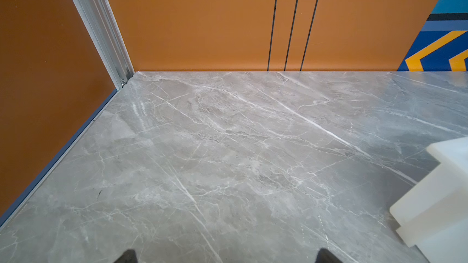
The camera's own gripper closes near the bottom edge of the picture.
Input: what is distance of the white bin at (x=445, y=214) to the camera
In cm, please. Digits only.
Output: 12.5
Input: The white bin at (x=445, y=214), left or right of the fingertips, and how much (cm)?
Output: right 14.6
